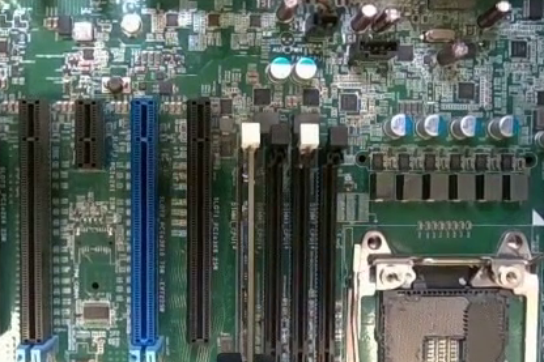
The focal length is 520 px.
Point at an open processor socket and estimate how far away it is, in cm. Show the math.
Location: (445, 350)
Edges: (349, 345), (538, 345)
Size in the image = 538 - 349 = 189 px
Actual size ~ 7.6 cm
Depth = focal length * actual size / size in the image = 520 * 7.6 / 189 = 20.9 cm
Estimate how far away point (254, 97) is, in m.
0.20
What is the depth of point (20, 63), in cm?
19.4
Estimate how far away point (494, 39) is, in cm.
19.8
